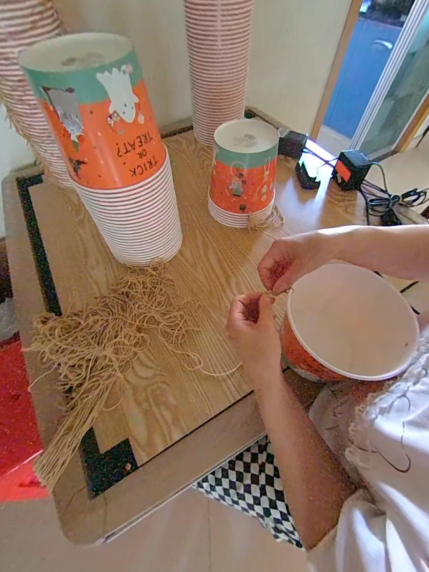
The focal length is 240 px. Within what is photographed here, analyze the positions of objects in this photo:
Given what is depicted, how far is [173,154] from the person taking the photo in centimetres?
71.1

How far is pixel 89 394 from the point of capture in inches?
14.51

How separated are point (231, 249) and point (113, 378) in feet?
1.134

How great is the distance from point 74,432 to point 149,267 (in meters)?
0.299

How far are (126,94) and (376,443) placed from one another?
1.524 feet

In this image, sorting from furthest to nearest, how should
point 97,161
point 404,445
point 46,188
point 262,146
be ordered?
1. point 46,188
2. point 262,146
3. point 97,161
4. point 404,445

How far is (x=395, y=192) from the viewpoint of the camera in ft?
7.056

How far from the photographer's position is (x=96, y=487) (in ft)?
1.065

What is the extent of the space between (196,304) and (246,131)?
364 millimetres

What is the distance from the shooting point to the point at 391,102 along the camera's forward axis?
1.675m

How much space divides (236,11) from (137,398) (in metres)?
0.958

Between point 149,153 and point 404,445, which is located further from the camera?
point 149,153

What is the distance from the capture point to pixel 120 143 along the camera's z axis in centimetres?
30.8

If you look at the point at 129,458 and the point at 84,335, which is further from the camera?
the point at 84,335

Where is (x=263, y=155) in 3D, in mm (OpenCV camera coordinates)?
(92, -244, 440)

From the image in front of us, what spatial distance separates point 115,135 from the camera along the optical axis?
0.300 metres

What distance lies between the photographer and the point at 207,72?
0.776 meters

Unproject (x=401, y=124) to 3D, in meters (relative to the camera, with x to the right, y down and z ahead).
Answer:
(1.437, -1.239, 1.812)

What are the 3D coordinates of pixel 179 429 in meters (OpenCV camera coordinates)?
(-0.052, 0.216, 0.355)

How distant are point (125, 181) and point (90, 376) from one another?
12.13 inches

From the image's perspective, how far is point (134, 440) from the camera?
34.8 cm

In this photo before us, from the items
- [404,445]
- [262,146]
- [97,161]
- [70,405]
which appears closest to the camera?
[404,445]

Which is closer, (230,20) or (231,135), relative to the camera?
(231,135)
